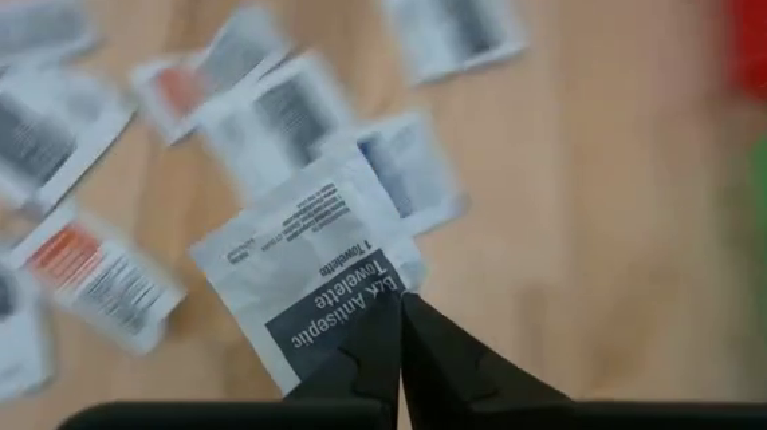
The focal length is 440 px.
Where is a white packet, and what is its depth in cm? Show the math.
Position in the image: (102, 279)
Edge pixels: (36, 228), (164, 327)
Apparent size = √((164 - 36)² + (327 - 228)²) = 162 px
True size ≈ 6.0 cm
Distance = focal length × true size / apparent size = 440 × 6.0 / 162 = 16.3 cm
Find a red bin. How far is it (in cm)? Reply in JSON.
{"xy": [751, 15], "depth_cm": 20.7}
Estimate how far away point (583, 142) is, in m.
0.195
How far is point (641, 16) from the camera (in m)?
0.213
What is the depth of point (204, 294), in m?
0.162
